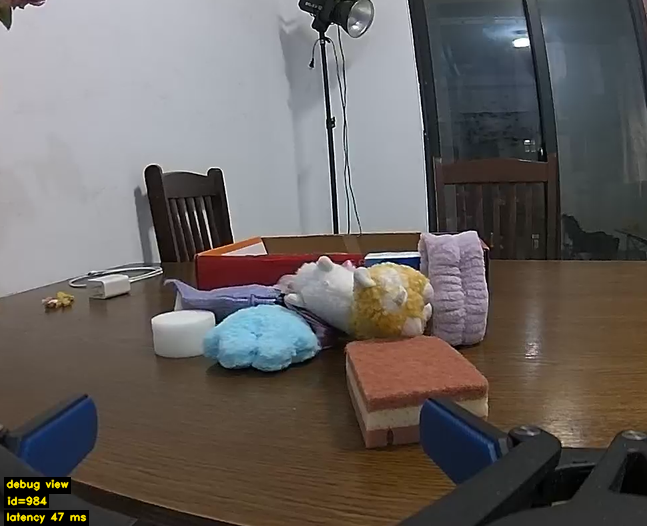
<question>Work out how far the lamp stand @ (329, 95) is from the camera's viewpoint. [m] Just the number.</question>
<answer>2.157</answer>
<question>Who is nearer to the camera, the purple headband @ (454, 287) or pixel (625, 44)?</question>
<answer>purple headband @ (454, 287)</answer>
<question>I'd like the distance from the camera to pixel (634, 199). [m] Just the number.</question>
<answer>2.019</answer>
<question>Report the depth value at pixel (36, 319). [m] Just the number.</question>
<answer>0.576</answer>
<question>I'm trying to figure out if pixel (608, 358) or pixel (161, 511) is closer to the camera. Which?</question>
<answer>pixel (161, 511)</answer>
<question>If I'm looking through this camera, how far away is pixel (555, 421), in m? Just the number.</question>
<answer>0.263</answer>
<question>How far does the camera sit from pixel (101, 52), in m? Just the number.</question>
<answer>1.011</answer>
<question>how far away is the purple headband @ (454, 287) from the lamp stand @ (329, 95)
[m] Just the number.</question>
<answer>1.917</answer>
